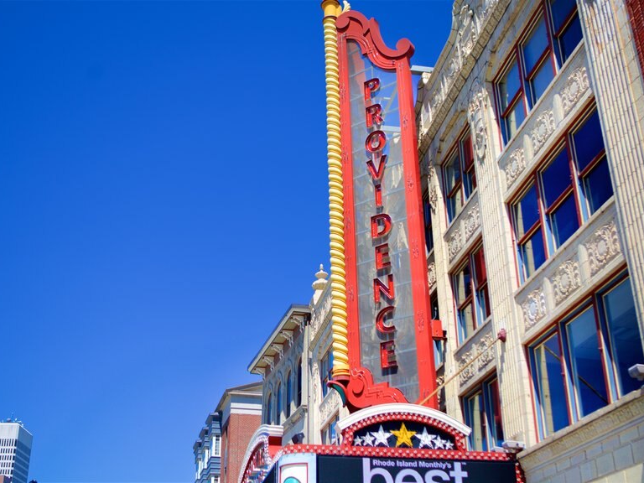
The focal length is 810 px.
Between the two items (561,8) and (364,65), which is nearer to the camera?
(561,8)

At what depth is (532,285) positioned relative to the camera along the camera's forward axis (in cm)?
1722

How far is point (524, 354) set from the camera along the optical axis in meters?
17.3

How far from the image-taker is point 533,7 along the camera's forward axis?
1839cm

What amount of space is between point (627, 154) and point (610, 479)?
5303 mm

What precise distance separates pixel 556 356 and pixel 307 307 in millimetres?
21159

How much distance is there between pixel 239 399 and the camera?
61.1 meters

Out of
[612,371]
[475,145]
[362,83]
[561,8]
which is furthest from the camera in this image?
[362,83]

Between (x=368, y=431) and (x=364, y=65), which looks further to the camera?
(x=364, y=65)

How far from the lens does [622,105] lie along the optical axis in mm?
14103

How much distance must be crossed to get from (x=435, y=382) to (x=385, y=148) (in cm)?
722

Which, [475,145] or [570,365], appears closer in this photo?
[570,365]

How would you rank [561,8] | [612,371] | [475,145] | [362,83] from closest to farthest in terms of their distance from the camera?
[612,371], [561,8], [475,145], [362,83]

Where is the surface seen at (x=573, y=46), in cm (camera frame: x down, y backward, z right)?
(-395, -1674, 509)

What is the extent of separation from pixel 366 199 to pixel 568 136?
8106 millimetres

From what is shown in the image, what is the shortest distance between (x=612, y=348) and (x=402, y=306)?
7864 millimetres

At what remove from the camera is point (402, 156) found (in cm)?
2348

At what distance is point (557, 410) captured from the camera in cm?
1605

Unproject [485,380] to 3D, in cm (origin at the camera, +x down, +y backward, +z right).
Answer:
(328, -1947, 385)

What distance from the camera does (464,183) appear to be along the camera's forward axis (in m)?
22.2

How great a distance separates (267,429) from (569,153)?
1002cm

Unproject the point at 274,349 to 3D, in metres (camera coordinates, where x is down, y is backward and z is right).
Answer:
(5.54, -41.84, -2.44)

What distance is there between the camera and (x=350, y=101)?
2525 centimetres
